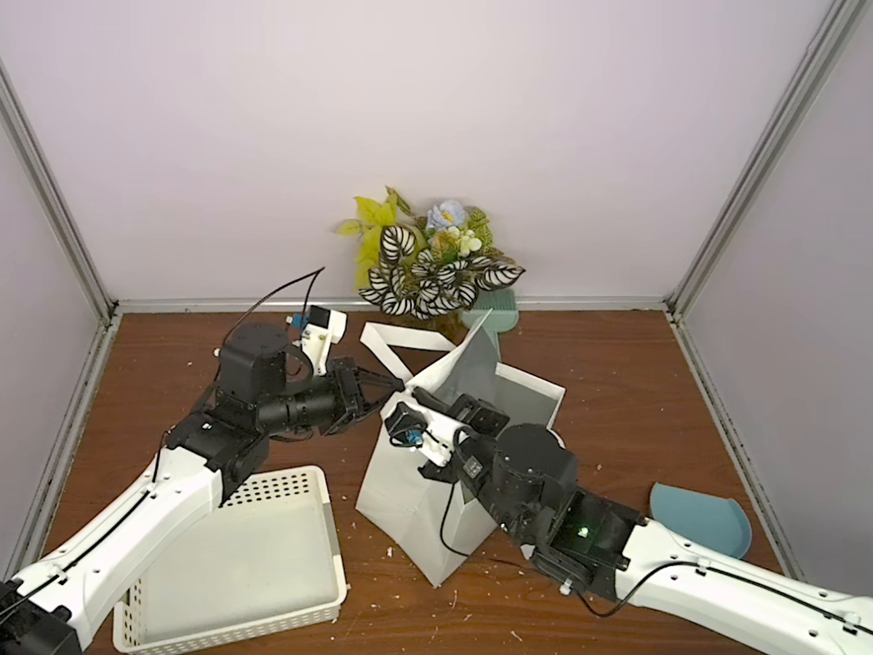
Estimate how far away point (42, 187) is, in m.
1.017
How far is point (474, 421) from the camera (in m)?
0.627
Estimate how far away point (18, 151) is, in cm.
96.2
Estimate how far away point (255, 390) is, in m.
0.601
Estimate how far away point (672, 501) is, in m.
0.947
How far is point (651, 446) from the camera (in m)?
1.026
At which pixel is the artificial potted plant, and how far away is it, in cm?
(433, 264), 94.7 cm
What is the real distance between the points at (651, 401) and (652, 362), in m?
0.099
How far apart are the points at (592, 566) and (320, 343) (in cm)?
36.6
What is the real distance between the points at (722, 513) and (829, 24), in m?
0.716
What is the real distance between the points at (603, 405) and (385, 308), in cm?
45.2
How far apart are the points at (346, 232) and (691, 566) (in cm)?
75.5
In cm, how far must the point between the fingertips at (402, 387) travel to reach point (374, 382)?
3.7
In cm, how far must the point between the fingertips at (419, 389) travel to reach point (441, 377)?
6.2
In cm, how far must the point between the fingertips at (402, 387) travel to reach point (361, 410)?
7.8
